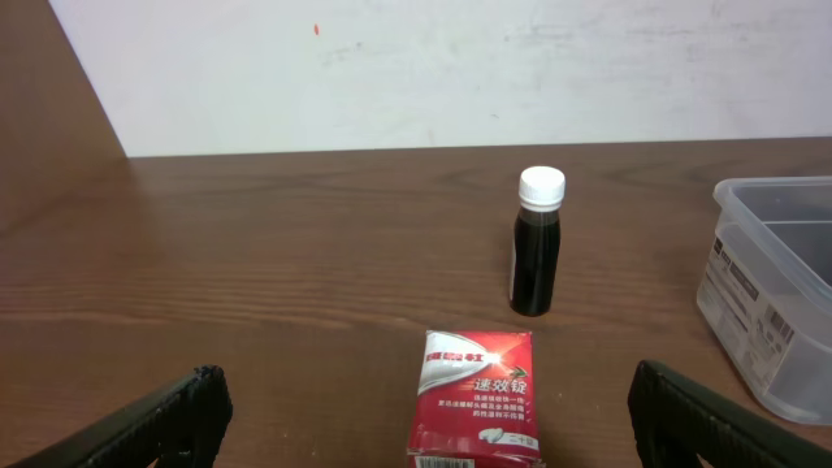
> In this picture, the bottle is left of the gripper or right?
right
> Which way to the container near (x=763, y=297) from the tool tip, left or right?
right
> Q: lateral offset of the white cap from the end effector's fingertips. I need it in centimetres. Use signs: + is right.
+8.0
> How far must the arm move sideways so the gripper is aligned with the white printed sticker near (x=749, y=325) (centimetres)? Positive means right.
+19.8
> From the fingertips, how far forward (along the gripper axis) is the container near (x=763, y=297) (centimetres)?
12.4
